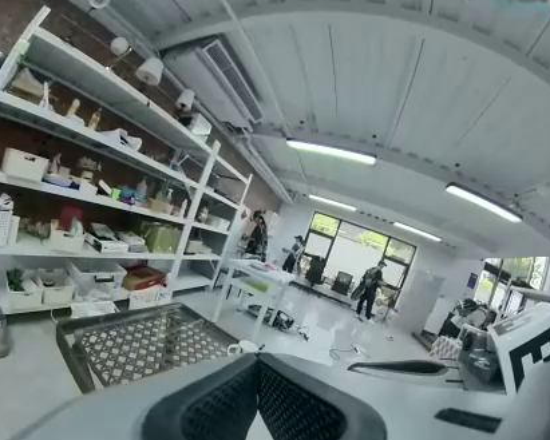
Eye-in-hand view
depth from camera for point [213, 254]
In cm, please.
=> 293.9 cm.
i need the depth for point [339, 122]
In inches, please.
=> 104.2 in.
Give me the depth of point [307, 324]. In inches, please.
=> 121.7 in.
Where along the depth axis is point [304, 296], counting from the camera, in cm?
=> 495.8 cm.
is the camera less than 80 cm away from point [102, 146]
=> No.
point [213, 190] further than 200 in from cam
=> No.
